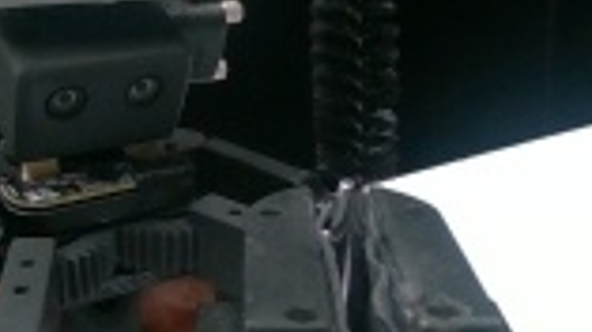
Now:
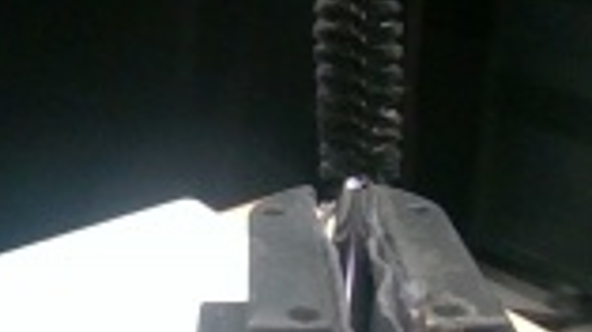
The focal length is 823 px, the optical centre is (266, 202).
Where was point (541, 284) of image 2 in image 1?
out of view
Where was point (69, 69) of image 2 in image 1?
[429, 14]
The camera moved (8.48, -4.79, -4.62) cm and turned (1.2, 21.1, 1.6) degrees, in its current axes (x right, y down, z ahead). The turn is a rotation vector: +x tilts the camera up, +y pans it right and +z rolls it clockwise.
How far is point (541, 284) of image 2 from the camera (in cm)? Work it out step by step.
Same point in image 1: out of view, so can't triangulate
Depth by eye: about 173.9 cm
